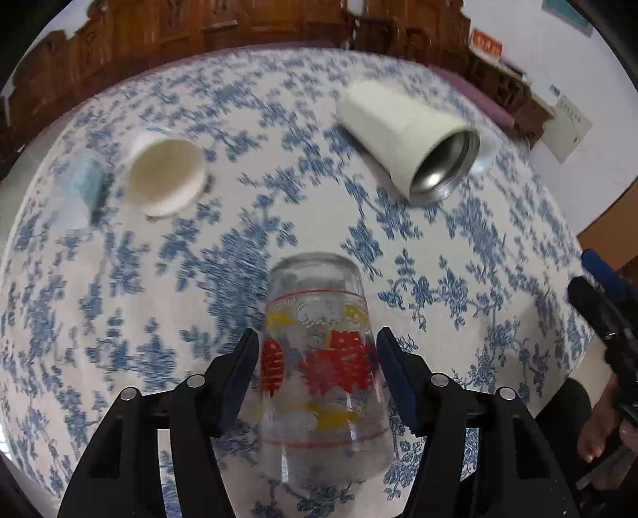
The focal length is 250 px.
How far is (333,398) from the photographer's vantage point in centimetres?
8.3

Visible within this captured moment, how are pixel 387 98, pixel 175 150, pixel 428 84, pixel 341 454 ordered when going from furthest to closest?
1. pixel 428 84
2. pixel 387 98
3. pixel 175 150
4. pixel 341 454

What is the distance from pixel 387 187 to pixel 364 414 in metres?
0.199

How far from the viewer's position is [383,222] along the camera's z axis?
0.200 metres

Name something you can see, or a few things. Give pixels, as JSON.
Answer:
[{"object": "clear glass cup", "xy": [319, 359]}]

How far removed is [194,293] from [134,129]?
0.296 m

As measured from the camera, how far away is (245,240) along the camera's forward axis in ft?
0.581

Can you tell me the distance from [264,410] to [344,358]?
4.1 cm

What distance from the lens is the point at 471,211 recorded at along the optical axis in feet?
0.740

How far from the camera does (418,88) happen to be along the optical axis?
0.382 metres

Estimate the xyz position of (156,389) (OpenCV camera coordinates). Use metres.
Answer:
(-0.108, 0.079, 0.123)

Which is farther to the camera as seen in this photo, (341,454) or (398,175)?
(398,175)

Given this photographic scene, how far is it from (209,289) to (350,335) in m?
0.108

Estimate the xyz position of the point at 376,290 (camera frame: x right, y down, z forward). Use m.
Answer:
(0.042, 0.014, 0.173)

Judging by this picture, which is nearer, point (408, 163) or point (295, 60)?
point (408, 163)

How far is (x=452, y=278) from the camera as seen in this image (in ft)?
0.609

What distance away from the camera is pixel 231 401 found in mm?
76

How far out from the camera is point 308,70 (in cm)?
34.6
